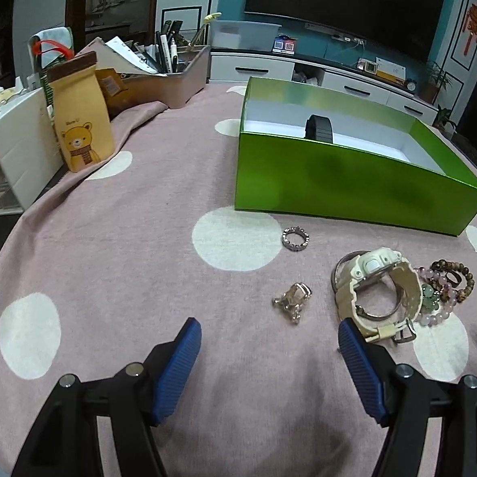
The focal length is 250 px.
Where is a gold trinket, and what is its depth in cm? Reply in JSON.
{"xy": [293, 302], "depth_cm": 15.4}
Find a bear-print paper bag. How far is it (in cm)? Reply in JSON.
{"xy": [81, 117], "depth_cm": 17.9}
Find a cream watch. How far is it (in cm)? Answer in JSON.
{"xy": [380, 291], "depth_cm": 18.1}
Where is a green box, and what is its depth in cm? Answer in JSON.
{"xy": [350, 194], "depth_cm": 20.1}
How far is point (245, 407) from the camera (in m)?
0.12
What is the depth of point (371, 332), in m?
0.14
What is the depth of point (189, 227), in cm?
19.3
